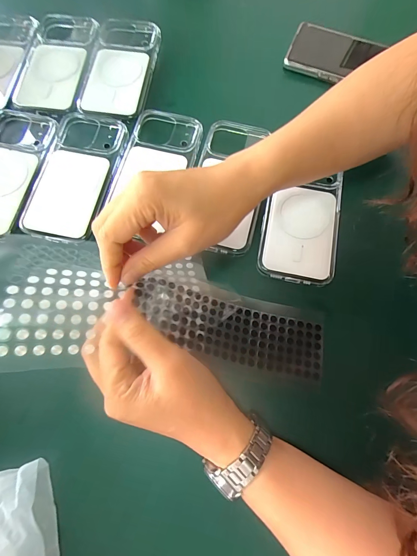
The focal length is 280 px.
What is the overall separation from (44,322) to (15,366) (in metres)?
0.032

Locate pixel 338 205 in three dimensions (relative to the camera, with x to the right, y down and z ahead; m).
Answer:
(0.136, -0.076, 0.292)

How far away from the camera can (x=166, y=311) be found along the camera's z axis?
21.8 centimetres

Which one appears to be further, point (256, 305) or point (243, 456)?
point (256, 305)

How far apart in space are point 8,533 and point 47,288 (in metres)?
0.173

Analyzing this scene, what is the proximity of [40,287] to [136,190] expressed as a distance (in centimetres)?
10.3

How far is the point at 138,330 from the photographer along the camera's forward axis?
0.605 ft

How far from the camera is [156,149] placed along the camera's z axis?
0.305 metres

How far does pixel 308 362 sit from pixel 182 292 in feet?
0.422

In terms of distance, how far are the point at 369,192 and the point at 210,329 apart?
22.8 cm

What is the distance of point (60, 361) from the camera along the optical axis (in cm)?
19.6

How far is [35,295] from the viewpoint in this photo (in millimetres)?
200

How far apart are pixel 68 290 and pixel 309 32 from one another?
43.9 cm

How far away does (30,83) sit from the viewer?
0.332 m

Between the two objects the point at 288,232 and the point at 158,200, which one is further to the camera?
the point at 288,232

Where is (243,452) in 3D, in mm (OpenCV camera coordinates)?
(23, 116, 185)

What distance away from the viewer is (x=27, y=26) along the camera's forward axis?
358 millimetres

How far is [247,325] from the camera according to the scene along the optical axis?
254mm

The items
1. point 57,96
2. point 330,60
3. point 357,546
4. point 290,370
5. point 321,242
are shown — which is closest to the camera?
point 357,546

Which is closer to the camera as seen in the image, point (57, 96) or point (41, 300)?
point (41, 300)

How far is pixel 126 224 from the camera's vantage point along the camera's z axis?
18.2 centimetres

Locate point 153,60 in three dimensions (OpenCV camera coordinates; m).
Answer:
(-0.069, -0.271, 0.348)

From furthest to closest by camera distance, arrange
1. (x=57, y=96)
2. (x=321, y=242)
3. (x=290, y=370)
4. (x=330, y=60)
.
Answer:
(x=330, y=60) > (x=57, y=96) > (x=321, y=242) > (x=290, y=370)
